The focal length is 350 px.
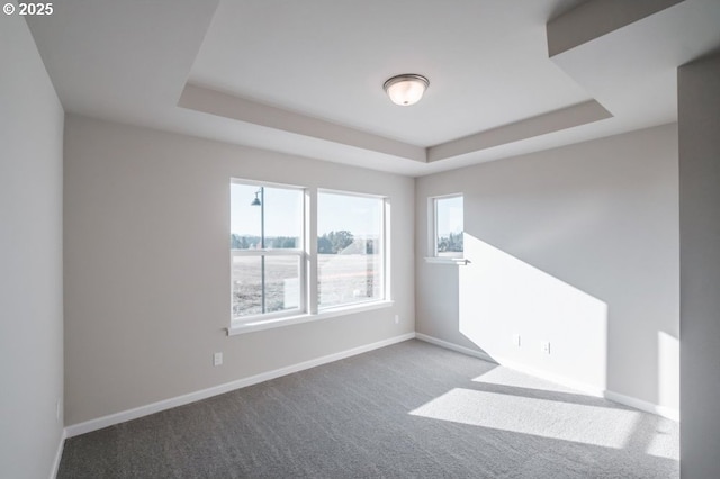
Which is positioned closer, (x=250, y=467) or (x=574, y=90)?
(x=250, y=467)

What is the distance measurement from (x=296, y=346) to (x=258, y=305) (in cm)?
64

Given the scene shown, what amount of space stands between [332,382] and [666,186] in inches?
135

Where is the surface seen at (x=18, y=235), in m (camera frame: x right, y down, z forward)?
(-1.46, -0.02, 1.47)

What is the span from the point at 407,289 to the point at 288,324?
6.44 ft

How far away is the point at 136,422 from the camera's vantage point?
8.97 feet

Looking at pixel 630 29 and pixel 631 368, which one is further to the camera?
pixel 631 368

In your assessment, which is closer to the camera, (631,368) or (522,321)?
(631,368)

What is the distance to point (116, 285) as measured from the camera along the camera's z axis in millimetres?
2742

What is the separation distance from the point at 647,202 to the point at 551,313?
52.4 inches

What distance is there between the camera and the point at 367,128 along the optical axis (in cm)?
348

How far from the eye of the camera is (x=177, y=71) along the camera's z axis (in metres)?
2.00

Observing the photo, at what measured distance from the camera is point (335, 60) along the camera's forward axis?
218 cm

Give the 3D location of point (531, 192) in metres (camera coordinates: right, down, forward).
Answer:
(1.85, -0.50, 3.73)

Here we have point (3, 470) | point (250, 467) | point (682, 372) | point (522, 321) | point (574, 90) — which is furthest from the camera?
point (522, 321)

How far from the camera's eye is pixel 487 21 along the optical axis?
1.79 metres

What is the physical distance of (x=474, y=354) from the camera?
4281mm

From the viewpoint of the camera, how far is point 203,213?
318cm

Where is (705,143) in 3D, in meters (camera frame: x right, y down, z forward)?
(1.76, -0.49, 1.75)

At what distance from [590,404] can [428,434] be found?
1.60m

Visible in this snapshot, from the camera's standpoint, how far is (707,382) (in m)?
1.74

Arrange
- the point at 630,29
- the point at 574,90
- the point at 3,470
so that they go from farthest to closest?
the point at 574,90 → the point at 630,29 → the point at 3,470

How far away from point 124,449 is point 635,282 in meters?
4.20
